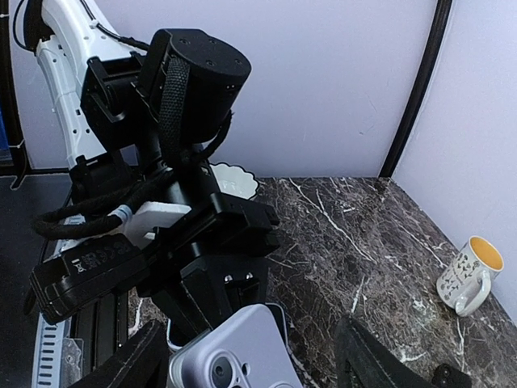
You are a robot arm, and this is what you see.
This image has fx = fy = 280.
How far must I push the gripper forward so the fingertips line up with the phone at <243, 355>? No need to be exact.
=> Around 13 millimetres
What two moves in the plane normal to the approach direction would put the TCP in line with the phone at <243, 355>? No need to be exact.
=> 4 millimetres left, 37 millimetres down
